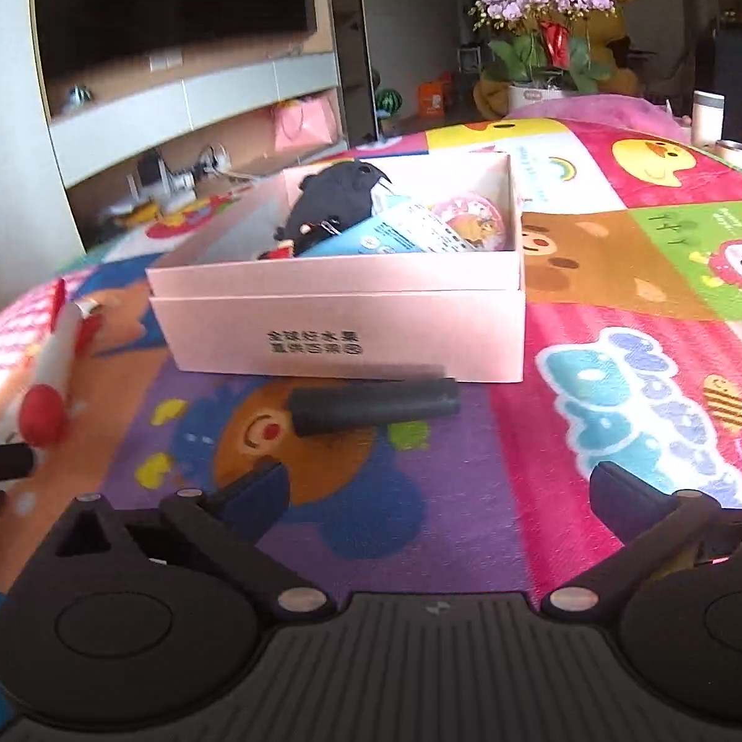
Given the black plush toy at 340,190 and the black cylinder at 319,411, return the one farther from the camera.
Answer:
The black plush toy is the more distant one.
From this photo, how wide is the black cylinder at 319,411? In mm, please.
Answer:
Maybe 18 mm.
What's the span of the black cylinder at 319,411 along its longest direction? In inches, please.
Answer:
2.9 in or so.
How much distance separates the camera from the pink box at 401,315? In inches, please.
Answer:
8.0 in from the camera.
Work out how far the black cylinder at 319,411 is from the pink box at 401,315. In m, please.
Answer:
They're about 0.055 m apart.
